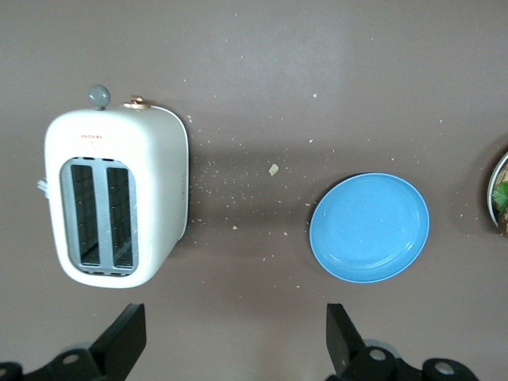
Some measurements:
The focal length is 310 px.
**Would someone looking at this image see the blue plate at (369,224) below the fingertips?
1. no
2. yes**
1. no

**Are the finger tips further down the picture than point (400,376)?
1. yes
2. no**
2. no

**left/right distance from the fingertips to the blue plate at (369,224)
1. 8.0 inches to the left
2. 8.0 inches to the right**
2. 8.0 inches to the right

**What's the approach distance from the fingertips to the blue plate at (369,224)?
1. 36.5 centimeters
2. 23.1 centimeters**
1. 36.5 centimeters

